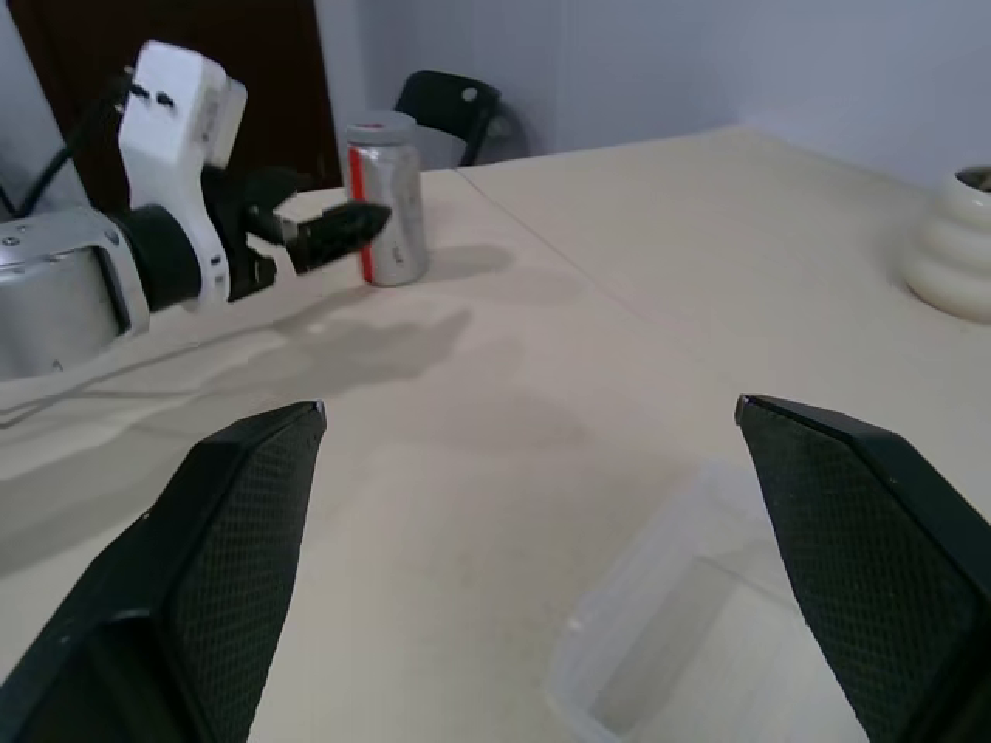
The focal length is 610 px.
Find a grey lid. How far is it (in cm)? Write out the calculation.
Pixel: (377, 127)
Endpoints: (347, 127), (414, 127)
Span in pixels = 414 - 347 = 67 px
Real span ≈ 4.4 cm
Distance = focal length × real span / span in pixels = 610 × 4.4 / 67 = 40.1 cm
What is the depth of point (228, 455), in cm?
7.3
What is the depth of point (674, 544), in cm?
25.4
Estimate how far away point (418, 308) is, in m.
0.422
